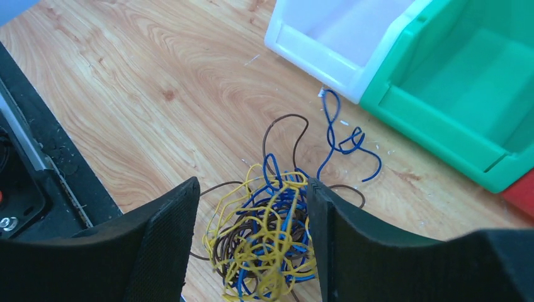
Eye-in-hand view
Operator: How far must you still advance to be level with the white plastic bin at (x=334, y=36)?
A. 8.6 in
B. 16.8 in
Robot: A
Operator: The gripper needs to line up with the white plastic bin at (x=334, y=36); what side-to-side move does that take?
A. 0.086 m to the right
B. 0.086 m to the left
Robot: A
